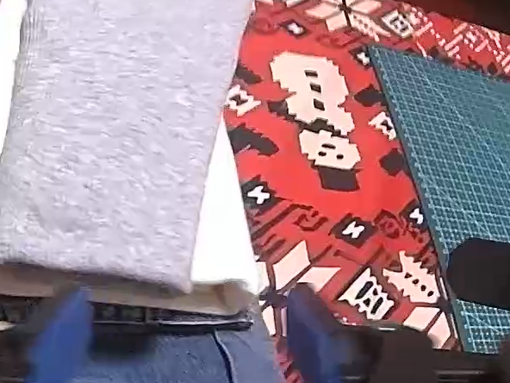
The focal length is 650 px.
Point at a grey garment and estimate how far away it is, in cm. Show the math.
Pixel: (135, 22)
Edge pixels: (14, 87), (218, 122)
Span in pixels = √((218 - 14)² + (122 - 87)²) = 207 px
Physical span ≈ 9.5 cm
Depth = focal length · physical span / span in pixels = 650 · 9.5 / 207 = 29.8 cm
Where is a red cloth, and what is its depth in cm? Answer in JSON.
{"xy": [336, 217], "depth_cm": 41.9}
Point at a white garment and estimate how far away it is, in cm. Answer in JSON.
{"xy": [226, 279], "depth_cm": 28.3}
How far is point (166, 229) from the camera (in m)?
0.27
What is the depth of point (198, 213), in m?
0.28
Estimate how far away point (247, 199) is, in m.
0.41
